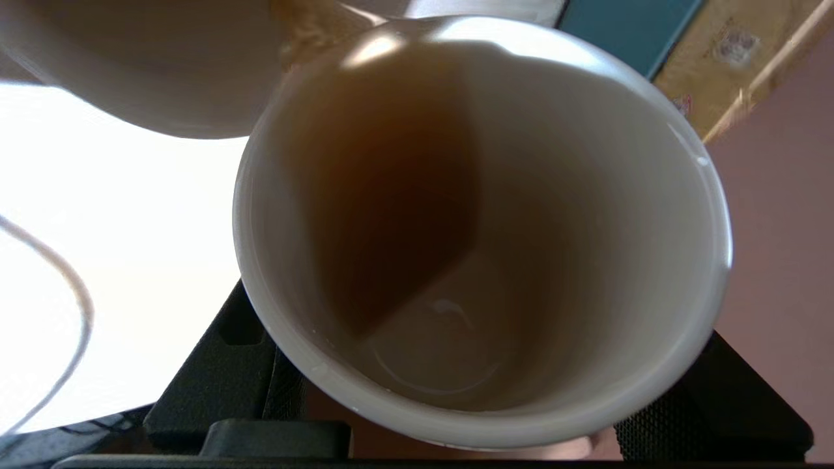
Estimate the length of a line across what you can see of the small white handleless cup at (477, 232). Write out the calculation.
Real size ~ 8.0 cm
Opposite edges: (239, 170), (723, 297)
Size in pixels = sqrt((723 - 239)**2 + (297 - 170)**2) = 500 px
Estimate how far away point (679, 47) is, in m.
0.28
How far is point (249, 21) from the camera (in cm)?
19.1
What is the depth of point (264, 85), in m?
0.22
